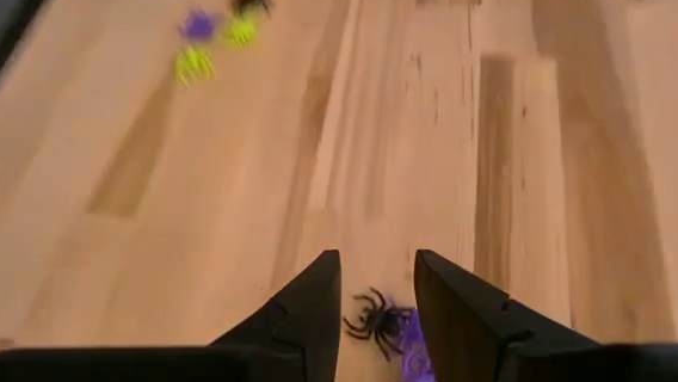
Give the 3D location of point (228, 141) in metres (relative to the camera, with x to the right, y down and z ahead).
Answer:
(-0.065, -0.029, 0.231)

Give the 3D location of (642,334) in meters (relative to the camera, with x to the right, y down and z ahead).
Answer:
(0.136, 0.064, 0.167)

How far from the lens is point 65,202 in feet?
0.74

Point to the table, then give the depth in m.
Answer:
(458, 127), 0.220 m

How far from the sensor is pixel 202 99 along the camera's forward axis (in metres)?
0.25

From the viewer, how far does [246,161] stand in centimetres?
22.4

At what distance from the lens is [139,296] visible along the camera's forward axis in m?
0.20

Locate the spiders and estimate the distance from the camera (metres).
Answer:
[377, 321], 0.181 metres

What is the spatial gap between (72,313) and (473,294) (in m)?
0.21

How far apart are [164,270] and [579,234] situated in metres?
0.21

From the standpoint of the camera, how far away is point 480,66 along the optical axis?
23.5 cm

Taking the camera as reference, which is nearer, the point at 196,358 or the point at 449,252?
the point at 196,358

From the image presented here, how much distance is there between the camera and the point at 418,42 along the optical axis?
24.8cm

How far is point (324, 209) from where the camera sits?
207mm

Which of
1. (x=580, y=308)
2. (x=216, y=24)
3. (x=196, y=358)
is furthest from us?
(x=216, y=24)

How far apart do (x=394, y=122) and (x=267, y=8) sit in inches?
5.08

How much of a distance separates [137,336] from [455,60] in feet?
0.77

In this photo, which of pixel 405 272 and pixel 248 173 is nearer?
pixel 405 272

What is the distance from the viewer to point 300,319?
66 mm
